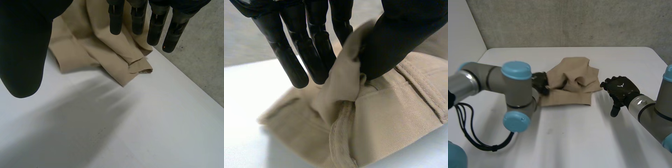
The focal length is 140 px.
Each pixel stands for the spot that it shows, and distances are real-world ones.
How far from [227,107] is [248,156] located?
167mm

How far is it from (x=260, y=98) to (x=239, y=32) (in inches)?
11.47

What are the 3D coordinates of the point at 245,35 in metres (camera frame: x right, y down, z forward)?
(-0.347, -0.188, 0.518)

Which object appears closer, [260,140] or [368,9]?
[260,140]

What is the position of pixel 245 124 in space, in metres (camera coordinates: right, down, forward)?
(-0.238, 0.104, 0.357)

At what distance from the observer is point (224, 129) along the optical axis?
347 millimetres

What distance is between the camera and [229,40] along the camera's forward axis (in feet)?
1.673

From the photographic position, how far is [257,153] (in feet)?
1.029

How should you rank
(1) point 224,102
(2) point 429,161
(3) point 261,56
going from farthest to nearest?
(3) point 261,56
(1) point 224,102
(2) point 429,161

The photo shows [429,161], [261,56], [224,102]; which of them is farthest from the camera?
[261,56]

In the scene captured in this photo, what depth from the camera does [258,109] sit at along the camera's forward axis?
0.382 m

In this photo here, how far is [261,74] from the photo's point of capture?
49.1 cm

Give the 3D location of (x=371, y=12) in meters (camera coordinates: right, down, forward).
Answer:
(0.163, -0.338, 0.630)

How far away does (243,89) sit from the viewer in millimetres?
435

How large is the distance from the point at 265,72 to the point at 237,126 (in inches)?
8.35

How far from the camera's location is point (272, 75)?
486mm

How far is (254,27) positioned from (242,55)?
12.4 centimetres

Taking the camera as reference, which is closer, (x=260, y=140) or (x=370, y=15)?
(x=260, y=140)

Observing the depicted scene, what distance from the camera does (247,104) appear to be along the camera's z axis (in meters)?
0.394

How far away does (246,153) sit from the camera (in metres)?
0.314

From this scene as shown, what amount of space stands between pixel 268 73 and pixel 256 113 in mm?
169

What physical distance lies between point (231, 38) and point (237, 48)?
0.039 meters

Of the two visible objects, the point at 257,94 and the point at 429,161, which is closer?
the point at 429,161
